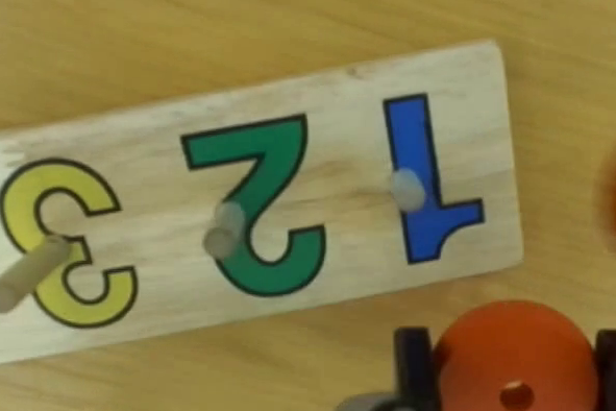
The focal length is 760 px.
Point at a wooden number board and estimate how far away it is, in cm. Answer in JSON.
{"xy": [288, 147], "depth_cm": 17.5}
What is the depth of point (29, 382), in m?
0.20
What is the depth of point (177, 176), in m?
0.18
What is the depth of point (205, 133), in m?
0.17
